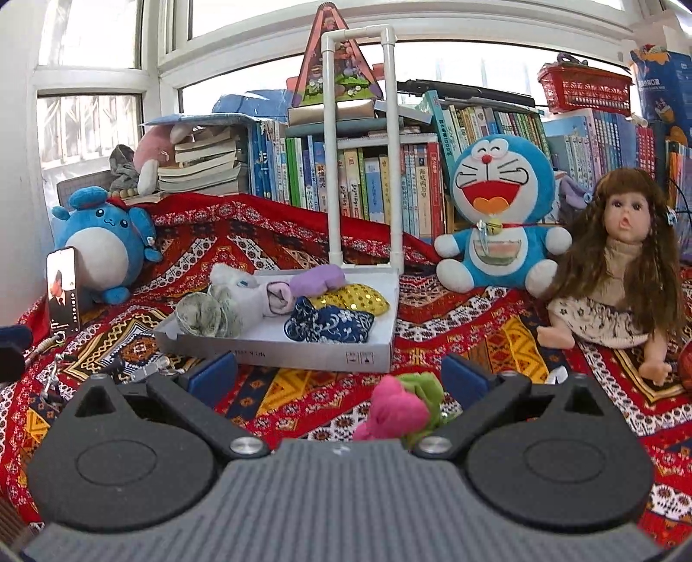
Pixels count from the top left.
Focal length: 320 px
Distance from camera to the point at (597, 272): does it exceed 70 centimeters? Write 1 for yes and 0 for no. 0
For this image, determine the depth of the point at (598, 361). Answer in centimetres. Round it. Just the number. 27
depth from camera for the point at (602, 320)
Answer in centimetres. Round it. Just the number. 29
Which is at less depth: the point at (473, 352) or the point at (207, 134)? point at (473, 352)
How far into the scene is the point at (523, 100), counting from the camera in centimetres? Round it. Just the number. 50
